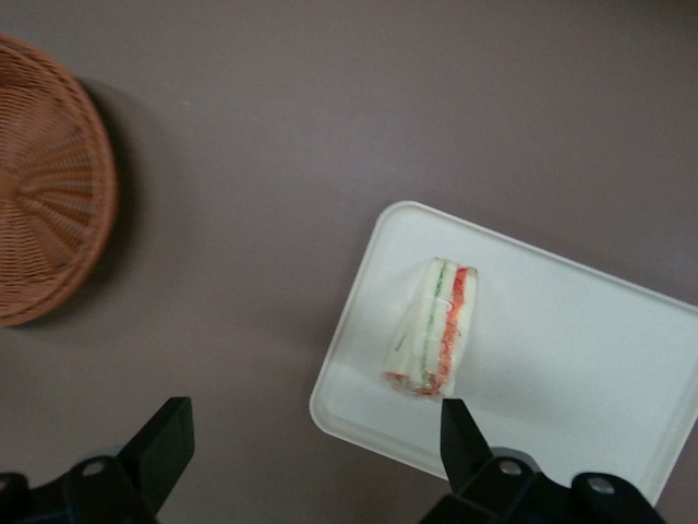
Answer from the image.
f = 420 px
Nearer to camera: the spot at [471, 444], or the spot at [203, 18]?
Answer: spot at [471, 444]
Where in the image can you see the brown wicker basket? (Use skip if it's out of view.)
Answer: [45, 186]
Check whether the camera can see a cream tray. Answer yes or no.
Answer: yes
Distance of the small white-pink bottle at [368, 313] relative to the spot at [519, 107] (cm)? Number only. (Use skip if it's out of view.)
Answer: skip
